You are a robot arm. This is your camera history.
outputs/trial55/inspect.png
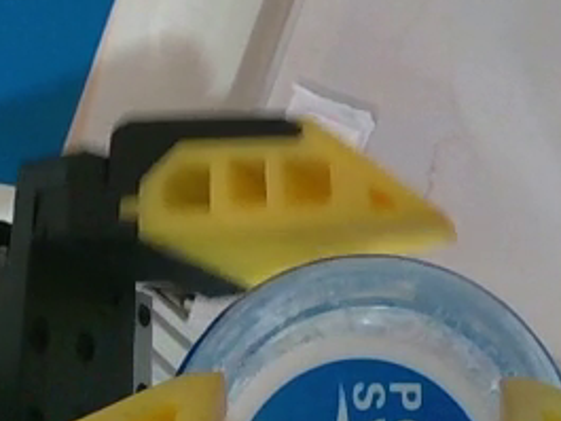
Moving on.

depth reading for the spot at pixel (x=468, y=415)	72 millimetres.
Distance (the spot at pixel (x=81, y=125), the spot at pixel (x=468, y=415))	666 millimetres.
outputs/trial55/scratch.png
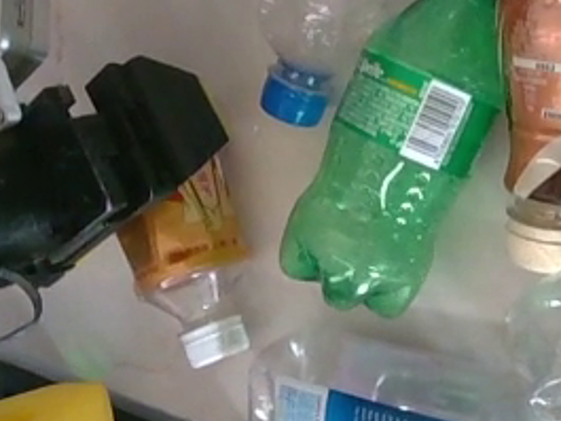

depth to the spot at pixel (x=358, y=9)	337 millimetres.
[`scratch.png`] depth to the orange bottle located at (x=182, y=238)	401 millimetres.
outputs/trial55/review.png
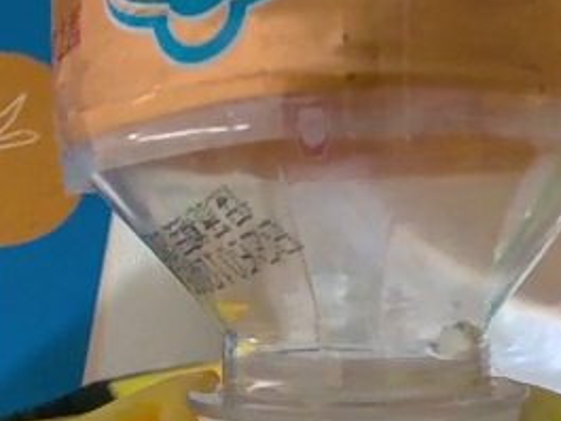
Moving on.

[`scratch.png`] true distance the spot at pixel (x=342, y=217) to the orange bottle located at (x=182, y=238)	100 millimetres.
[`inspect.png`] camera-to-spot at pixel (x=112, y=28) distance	690 millimetres.
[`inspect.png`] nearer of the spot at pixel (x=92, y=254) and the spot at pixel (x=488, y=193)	The spot at pixel (x=92, y=254).
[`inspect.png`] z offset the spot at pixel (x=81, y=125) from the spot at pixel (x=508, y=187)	173 millimetres.
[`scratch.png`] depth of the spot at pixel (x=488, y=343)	358 millimetres.
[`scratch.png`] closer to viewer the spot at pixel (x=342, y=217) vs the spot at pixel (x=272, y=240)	The spot at pixel (x=342, y=217).
